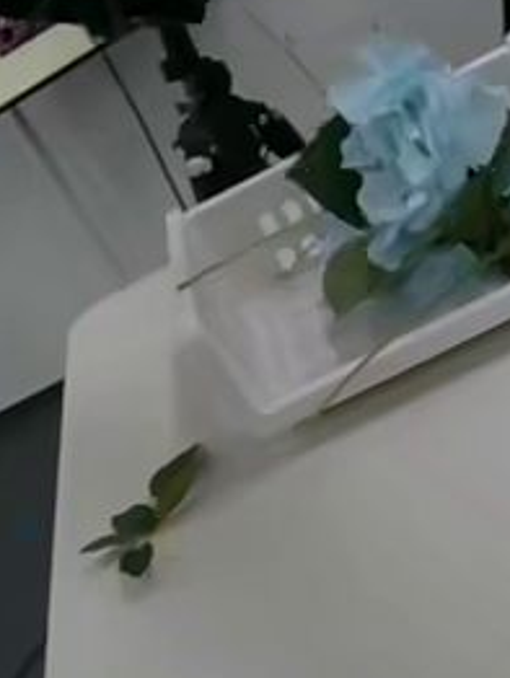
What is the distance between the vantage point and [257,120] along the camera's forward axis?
1.299 metres

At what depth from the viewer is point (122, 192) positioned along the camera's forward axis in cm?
244.6

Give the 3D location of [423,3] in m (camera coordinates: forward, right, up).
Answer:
(2.377, 0.383, 0.750)

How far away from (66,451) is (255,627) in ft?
1.220

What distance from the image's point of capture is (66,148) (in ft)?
7.797

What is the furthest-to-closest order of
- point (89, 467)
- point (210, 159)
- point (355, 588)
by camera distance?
1. point (210, 159)
2. point (89, 467)
3. point (355, 588)

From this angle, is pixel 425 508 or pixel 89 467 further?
pixel 89 467

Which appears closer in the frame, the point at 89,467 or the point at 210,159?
the point at 89,467

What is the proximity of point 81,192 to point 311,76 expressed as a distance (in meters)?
0.593

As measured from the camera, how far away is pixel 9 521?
2.343m

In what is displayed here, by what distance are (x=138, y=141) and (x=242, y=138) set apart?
1.162m

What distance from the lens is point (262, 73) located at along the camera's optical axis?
2393mm

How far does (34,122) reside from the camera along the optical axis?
7.683 ft

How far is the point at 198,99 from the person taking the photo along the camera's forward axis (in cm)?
125.5

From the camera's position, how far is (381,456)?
29.01 inches

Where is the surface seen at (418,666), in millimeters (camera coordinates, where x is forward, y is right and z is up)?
(562, 93, -188)

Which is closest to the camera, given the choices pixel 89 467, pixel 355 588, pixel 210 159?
pixel 355 588

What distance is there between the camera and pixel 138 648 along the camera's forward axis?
2.261 ft

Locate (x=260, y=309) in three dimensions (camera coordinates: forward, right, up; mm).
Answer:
(980, 6, 26)

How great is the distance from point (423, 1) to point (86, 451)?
1.748m

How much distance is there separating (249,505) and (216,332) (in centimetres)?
14.6

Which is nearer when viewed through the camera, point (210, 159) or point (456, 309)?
point (456, 309)

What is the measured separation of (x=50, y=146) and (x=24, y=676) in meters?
1.169
